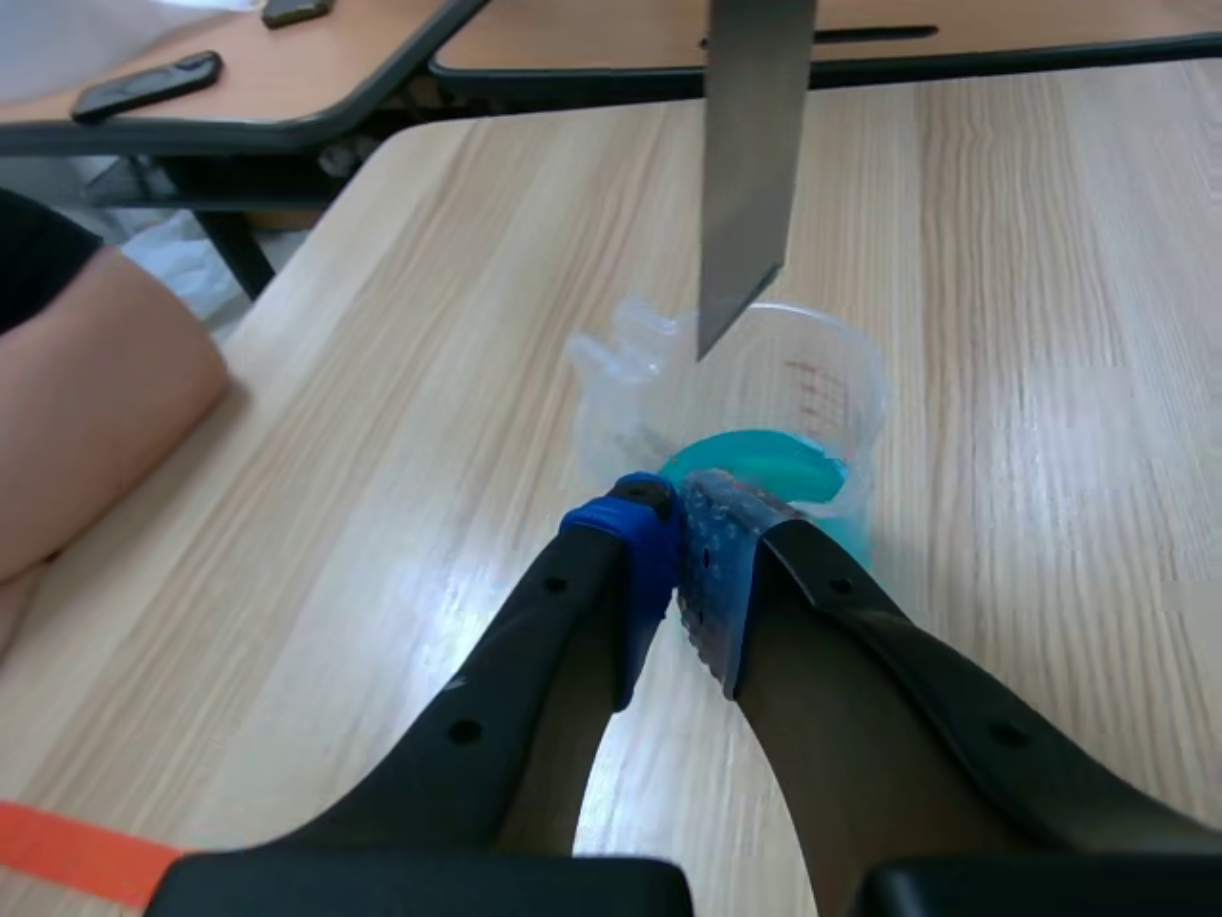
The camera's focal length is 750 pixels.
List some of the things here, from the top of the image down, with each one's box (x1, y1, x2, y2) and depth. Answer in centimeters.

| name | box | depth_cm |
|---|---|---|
| black smartphone | [71, 52, 223, 124] | 76.8 |
| white plastic bag | [122, 210, 241, 321] | 180.1 |
| clear plastic measuring cup | [567, 300, 886, 565] | 26.3 |
| orange tape strip | [0, 800, 181, 907] | 26.3 |

